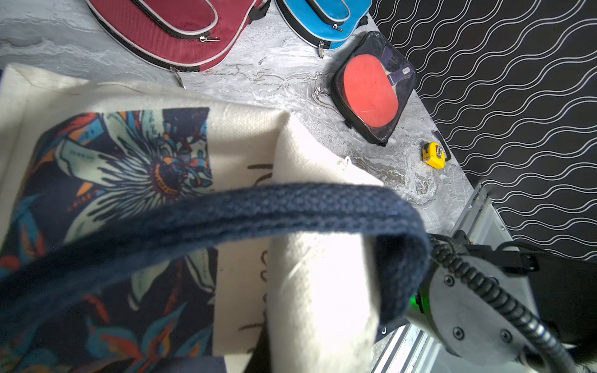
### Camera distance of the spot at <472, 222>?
The camera is 52.7cm from the spot at <472, 222>.

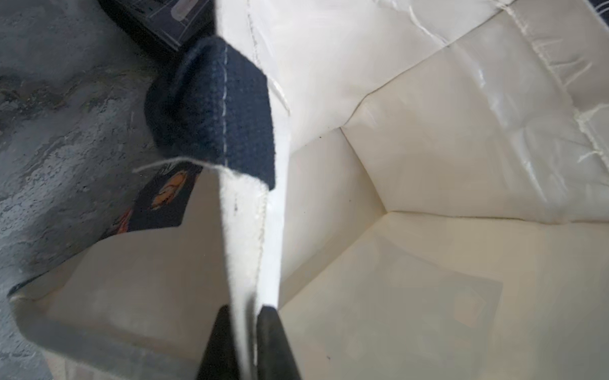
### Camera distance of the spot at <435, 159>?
The camera is 30.5cm from the spot at <435, 159>.

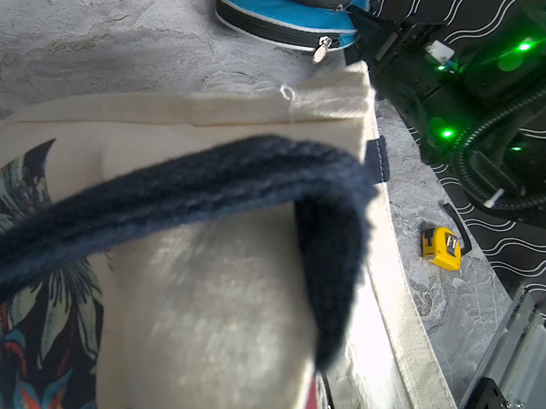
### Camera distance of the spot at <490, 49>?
The camera is 24.8cm from the spot at <490, 49>.

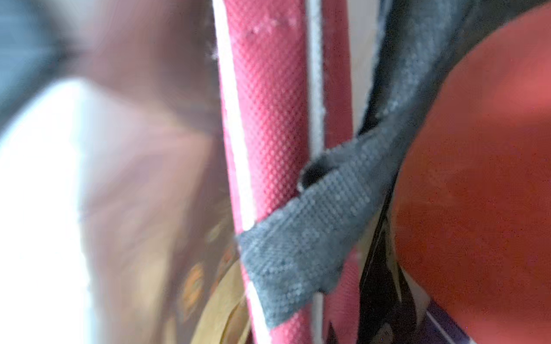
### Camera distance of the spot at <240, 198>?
The camera is 6.2cm from the spot at <240, 198>.

